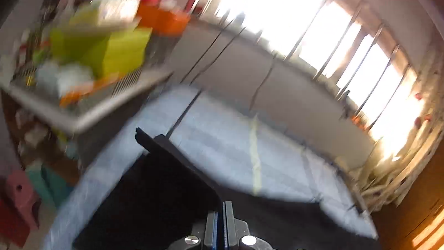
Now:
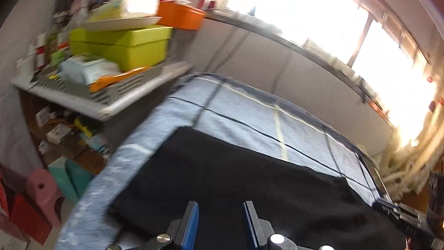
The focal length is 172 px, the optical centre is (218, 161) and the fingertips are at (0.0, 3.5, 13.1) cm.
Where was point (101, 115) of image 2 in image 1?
[72, 128]
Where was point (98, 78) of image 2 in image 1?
[69, 91]
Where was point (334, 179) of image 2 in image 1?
[307, 205]
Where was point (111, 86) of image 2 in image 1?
[82, 98]
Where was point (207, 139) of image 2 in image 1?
[175, 160]
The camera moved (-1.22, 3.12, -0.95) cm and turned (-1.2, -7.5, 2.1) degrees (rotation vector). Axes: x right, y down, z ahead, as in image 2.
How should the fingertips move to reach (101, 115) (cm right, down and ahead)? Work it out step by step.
Same point in image 1: (72, 128)
Lens distortion: too large to triangulate
Depth ~ 24.1 cm
Right of the camera ~ -20.5 cm
Down from the camera ~ -8.1 cm
From the fingertips = (right, down, depth) - fingertips = (-20.5, -8.1, 24.1) - (0.0, 3.5, 13.1) = (-20.5, -11.6, 11.0) cm
Between the fingers? no
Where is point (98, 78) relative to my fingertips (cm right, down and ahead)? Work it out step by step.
Same point in image 1: (69, 91)
Lens distortion: too large to triangulate
Depth ~ 19.7 cm
Right of the camera ~ -18.9 cm
Down from the camera ~ -13.0 cm
From the fingertips = (right, down, depth) - fingertips = (-18.9, -13.0, 19.7) - (0.0, 3.5, 13.1) = (-18.9, -16.5, 6.6) cm
Between the fingers? no
